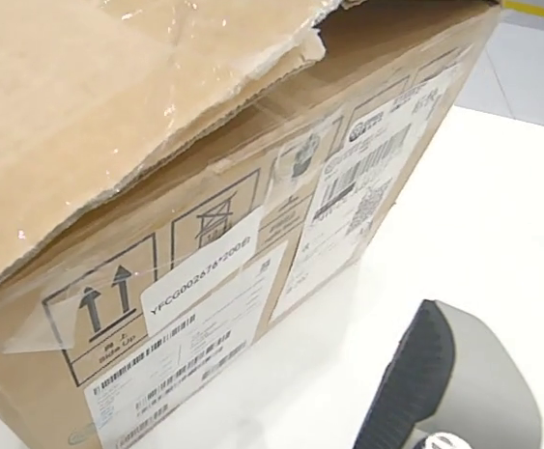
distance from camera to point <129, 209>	4.2 inches
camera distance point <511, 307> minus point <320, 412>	2.9 inches
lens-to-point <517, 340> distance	12.2 inches
